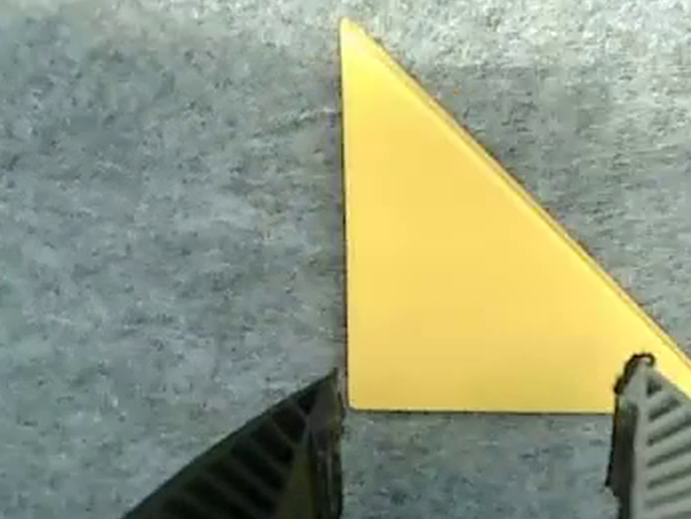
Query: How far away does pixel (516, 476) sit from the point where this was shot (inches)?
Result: 7.0 inches
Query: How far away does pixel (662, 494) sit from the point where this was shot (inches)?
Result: 3.8 inches
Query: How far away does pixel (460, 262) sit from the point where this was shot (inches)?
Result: 5.7 inches
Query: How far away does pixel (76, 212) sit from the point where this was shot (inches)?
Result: 6.1 inches
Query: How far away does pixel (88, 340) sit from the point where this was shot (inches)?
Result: 6.6 inches
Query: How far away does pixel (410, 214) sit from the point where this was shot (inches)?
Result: 5.6 inches
